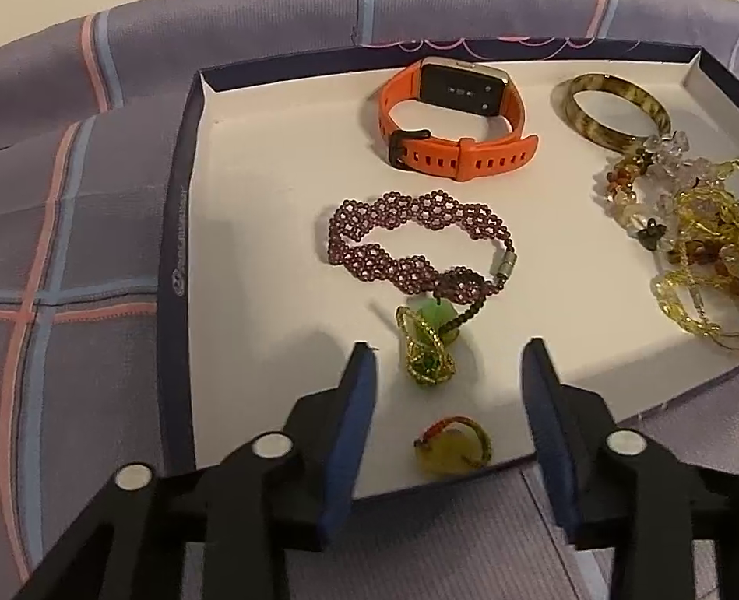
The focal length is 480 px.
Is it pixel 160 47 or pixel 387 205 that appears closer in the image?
pixel 387 205

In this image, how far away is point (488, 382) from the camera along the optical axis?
0.146 meters

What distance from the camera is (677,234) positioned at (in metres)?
0.164

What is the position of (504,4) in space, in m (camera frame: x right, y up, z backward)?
(0.080, 0.183, -0.248)

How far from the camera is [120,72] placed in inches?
9.33

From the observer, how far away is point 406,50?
0.203 meters

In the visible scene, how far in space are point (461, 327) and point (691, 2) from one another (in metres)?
0.337

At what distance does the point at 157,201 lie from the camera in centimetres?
19.0

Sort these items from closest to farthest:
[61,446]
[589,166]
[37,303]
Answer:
[61,446], [37,303], [589,166]

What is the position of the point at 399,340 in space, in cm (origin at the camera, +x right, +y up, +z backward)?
(1.0, -1.3, -15.4)

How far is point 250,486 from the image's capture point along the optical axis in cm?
7.3

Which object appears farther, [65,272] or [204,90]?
[204,90]

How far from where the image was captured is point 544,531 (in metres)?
0.121

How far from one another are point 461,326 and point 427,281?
0.020m

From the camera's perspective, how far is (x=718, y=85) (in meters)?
0.213

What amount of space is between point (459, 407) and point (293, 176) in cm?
11.4

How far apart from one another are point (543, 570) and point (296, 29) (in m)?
0.281
